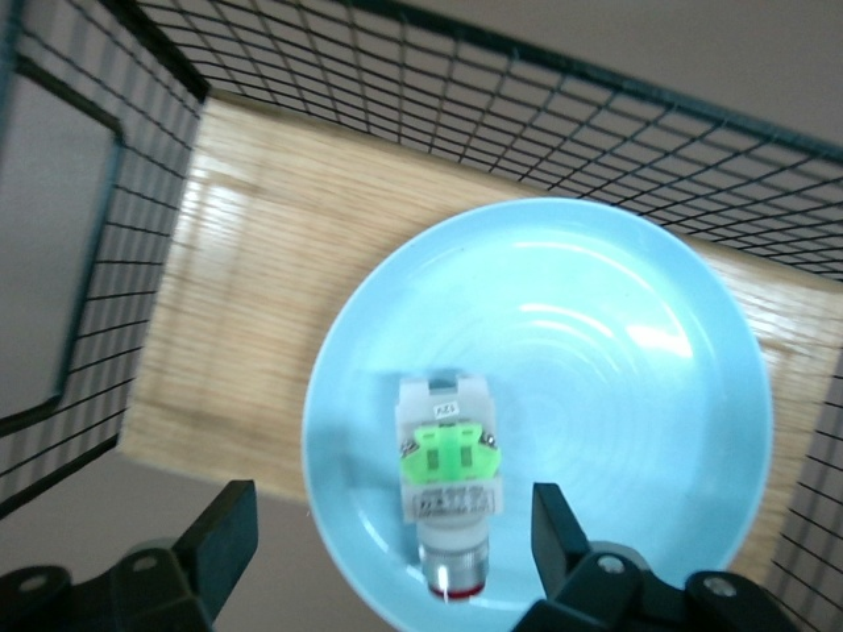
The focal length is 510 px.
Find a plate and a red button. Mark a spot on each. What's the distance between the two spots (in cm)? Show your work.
Plate: at (631, 396), depth: about 21.1 cm
Red button: at (448, 494), depth: about 18.3 cm
Gap across the image: about 8.3 cm
Depth gap = 21.1 - 18.3 = 2.8 cm
Total distance = sqrt(gap across the image^2 + depth gap^2) = sqrt(8.3^2 + 2.8^2) = 8.8 cm
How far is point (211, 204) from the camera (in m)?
0.20
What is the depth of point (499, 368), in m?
0.21
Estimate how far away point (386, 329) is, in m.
0.20
